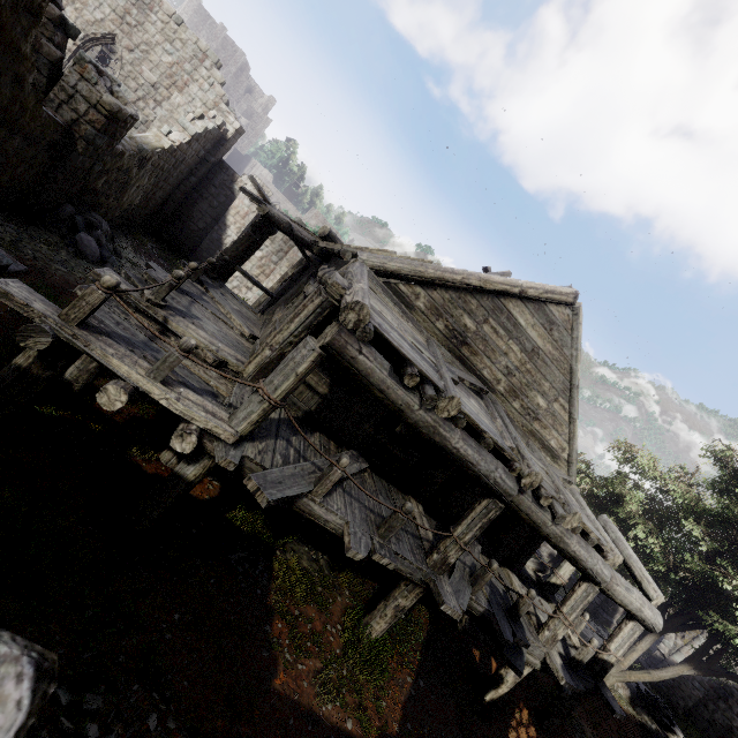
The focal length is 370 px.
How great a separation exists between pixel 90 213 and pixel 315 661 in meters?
15.7

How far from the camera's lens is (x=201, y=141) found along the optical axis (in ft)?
58.5

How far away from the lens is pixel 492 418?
25.3ft

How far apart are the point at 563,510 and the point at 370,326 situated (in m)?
5.64

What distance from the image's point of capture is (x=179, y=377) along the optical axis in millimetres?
5562

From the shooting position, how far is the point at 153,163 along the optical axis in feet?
51.6

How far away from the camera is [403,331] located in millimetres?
6648

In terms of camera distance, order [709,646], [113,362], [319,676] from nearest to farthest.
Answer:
[113,362] → [319,676] → [709,646]

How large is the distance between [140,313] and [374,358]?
4218 millimetres

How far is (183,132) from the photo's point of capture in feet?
54.8

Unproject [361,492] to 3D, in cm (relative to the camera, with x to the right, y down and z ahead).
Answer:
(-14, 238, 709)

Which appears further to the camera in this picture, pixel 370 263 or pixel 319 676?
pixel 370 263

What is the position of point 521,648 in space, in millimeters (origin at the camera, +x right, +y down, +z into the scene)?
(3335, 6104, 8055)

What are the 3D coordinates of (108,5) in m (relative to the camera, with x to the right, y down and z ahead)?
(-12.10, -16.93, 17.17)

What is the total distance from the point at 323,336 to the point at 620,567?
2051 centimetres

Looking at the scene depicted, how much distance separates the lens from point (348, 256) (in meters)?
7.47

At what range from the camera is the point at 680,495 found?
47.5 ft

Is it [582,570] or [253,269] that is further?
[253,269]

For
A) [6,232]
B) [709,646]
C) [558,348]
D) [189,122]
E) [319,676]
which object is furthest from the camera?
[189,122]

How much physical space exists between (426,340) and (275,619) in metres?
5.81

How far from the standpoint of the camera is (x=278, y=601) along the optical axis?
648cm

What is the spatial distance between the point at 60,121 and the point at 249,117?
79.2 m

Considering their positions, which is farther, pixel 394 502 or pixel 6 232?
pixel 6 232
